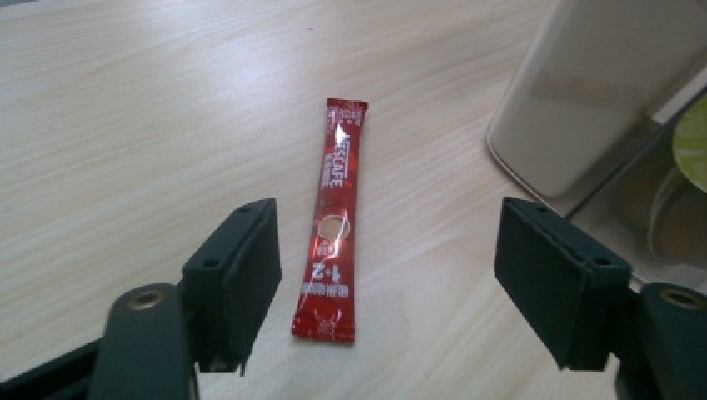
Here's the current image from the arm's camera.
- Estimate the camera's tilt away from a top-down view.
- about 36 deg
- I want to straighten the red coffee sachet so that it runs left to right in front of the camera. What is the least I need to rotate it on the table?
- about 87 deg
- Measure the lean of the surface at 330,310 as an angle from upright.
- about 82 deg
